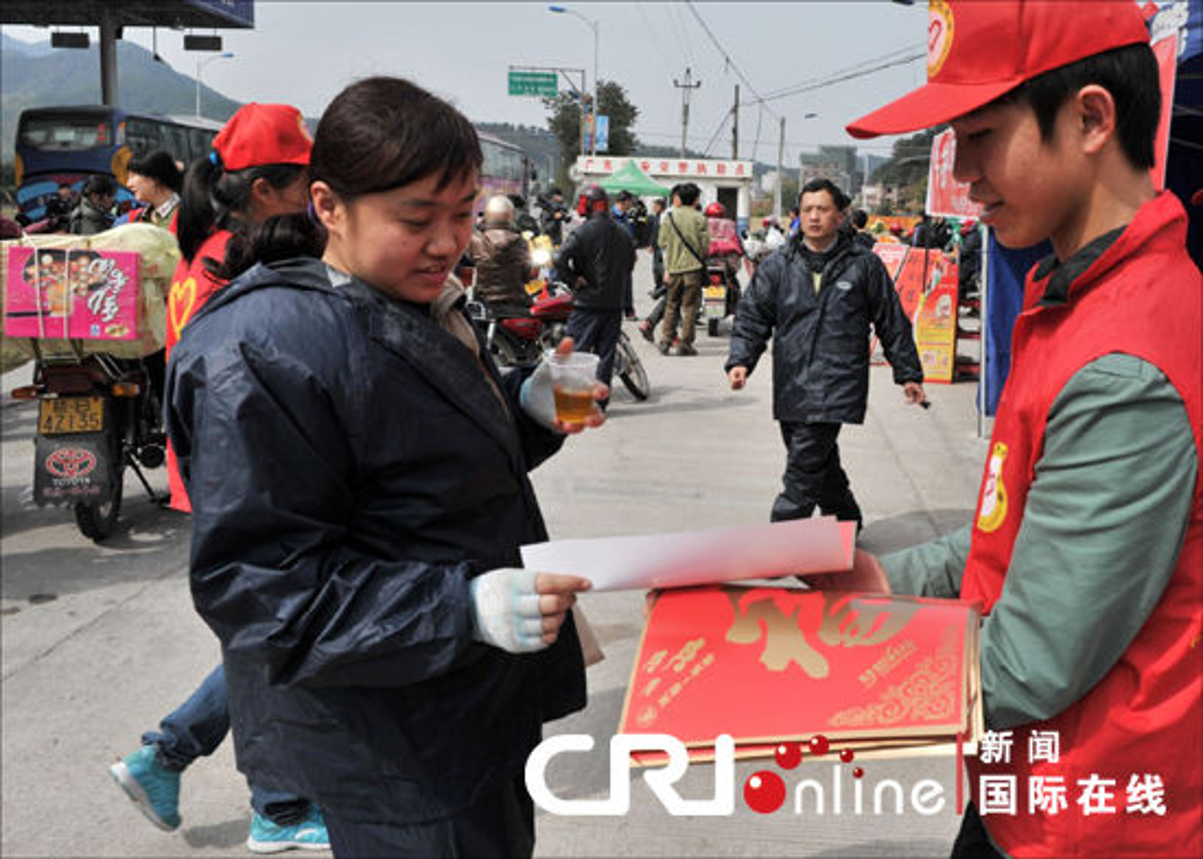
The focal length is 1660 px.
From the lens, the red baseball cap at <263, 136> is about 3.65 meters away.
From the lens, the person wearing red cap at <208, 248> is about 3.76 meters away.
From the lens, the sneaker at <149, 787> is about 3.75 meters away.
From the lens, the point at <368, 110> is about 2.61 meters away.
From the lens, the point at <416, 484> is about 2.62 meters away.
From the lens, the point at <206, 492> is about 2.52 meters away.
